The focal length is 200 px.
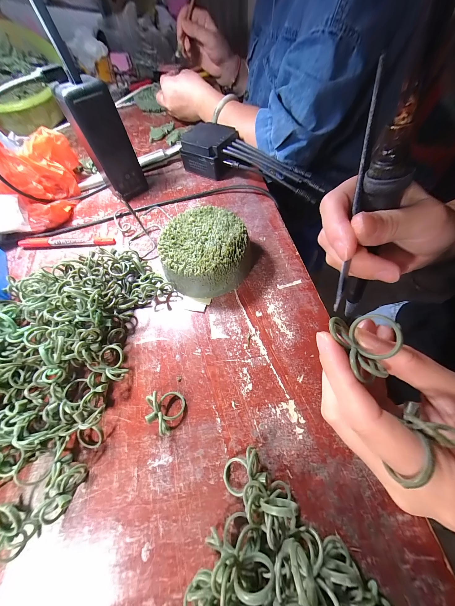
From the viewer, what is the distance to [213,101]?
36.1cm

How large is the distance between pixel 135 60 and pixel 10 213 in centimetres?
79.8

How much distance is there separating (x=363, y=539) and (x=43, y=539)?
0.740ft

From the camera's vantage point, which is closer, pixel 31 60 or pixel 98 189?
pixel 98 189

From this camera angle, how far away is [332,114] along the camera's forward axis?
28.2cm

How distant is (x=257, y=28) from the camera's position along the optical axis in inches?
16.16

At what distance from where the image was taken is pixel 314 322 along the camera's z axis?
208 millimetres

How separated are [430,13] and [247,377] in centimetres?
55.3

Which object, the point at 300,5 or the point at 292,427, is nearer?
the point at 292,427

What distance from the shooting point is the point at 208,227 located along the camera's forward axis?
22.5 cm

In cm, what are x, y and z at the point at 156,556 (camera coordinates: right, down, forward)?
(-4.8, 17.2, 13.6)

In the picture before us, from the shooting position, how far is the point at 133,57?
0.667m

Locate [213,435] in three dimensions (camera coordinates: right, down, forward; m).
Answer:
(-0.012, 0.111, 0.166)

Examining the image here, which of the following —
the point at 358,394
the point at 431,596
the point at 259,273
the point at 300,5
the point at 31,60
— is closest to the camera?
the point at 358,394

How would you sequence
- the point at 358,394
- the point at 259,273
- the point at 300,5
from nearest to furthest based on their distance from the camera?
the point at 358,394 → the point at 259,273 → the point at 300,5

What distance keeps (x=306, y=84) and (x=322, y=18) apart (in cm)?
5.8

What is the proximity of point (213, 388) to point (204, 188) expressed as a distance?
12.36 inches

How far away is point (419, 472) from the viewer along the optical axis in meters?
0.078

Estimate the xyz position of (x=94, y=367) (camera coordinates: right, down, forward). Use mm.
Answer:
(-122, 59, 183)

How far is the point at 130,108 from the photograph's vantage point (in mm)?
528

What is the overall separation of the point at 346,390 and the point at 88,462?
20.5 centimetres

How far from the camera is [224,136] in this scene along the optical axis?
12.50 inches
